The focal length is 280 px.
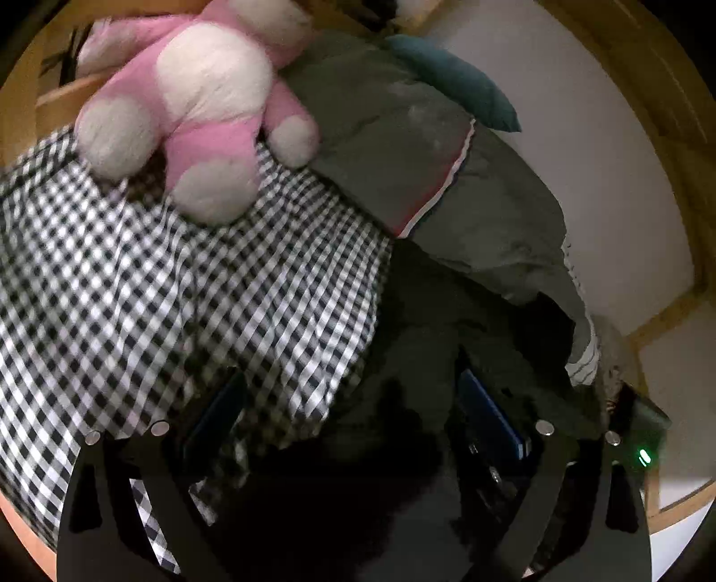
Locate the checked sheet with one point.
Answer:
(156, 291)

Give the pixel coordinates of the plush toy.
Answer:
(197, 103)

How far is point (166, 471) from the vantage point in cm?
5.2

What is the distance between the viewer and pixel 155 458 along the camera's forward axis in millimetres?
55
